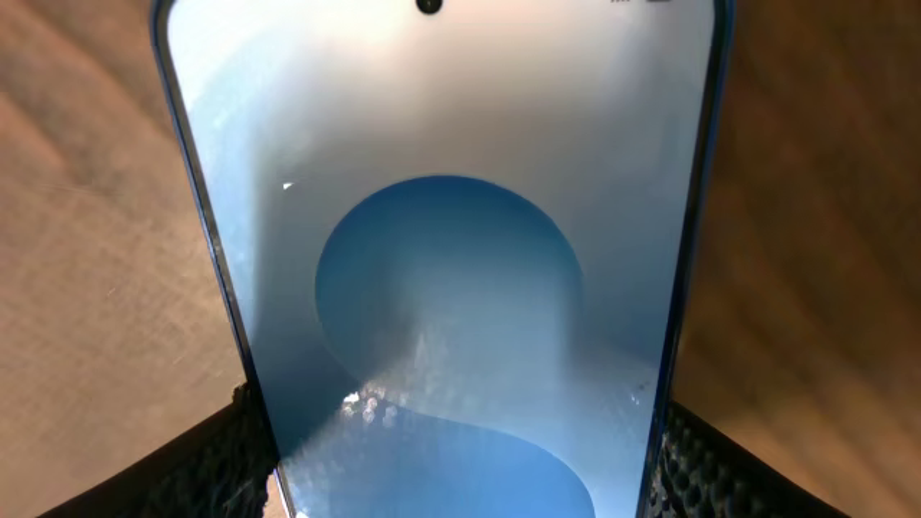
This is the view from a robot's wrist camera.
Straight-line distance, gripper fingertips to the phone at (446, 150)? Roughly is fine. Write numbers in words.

two inches

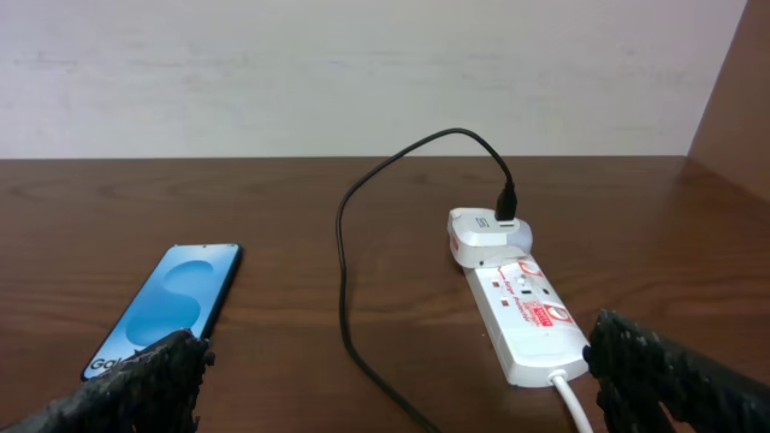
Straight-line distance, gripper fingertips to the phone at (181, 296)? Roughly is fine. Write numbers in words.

twelve inches

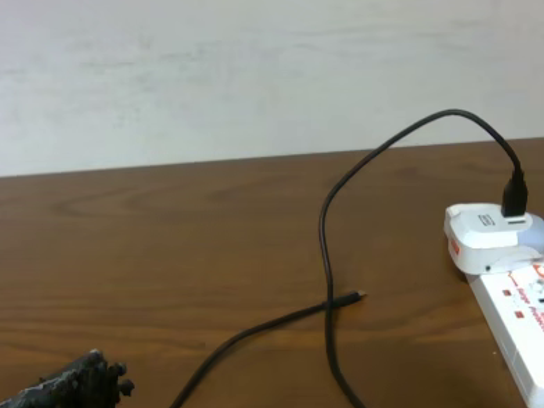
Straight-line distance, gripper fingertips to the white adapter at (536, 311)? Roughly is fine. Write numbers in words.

ten inches

